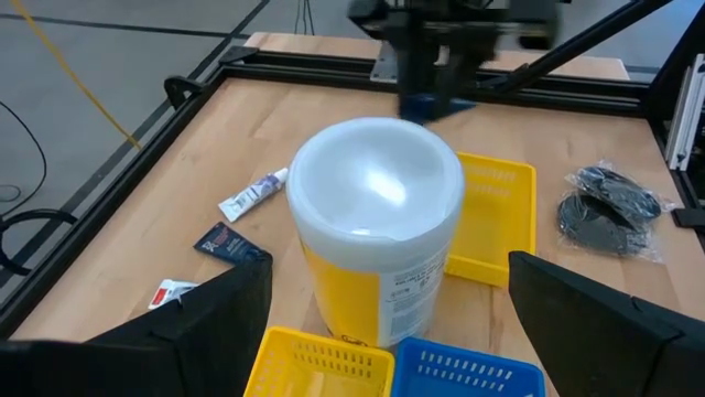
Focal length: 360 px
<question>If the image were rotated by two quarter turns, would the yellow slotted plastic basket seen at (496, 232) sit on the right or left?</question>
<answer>left</answer>
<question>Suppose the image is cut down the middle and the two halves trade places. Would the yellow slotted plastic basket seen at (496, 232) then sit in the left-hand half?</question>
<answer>yes</answer>
